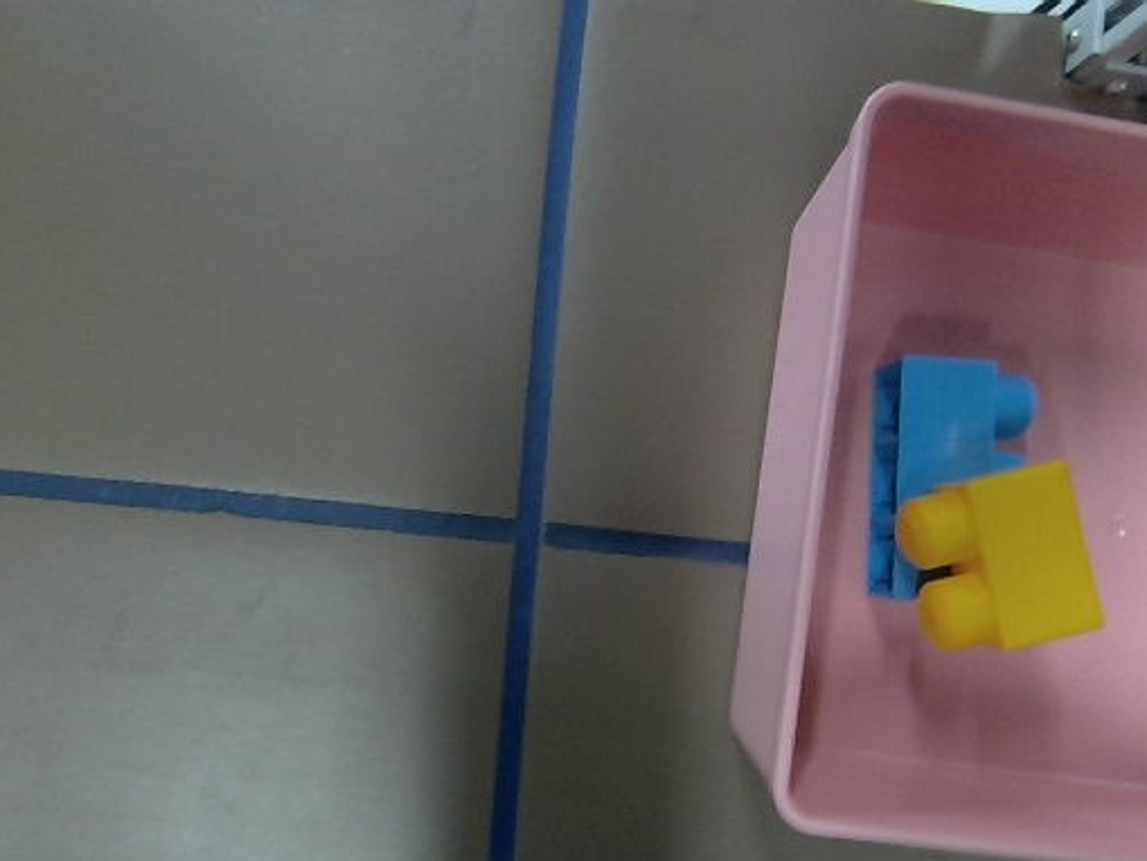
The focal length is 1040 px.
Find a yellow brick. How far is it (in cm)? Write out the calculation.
Pixel: (1008, 539)
Opposite edges: (977, 478), (1016, 647)
Size in the image = sqrt((1016 - 977)^2 + (647 - 478)^2) = 173 px
Actual size ≈ 6.1 cm
Depth = focal length * actual size / size in the image = 1040 * 6.1 / 173 = 36.7 cm
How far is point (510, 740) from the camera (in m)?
0.42
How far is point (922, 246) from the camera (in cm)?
43.1
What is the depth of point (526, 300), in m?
0.42
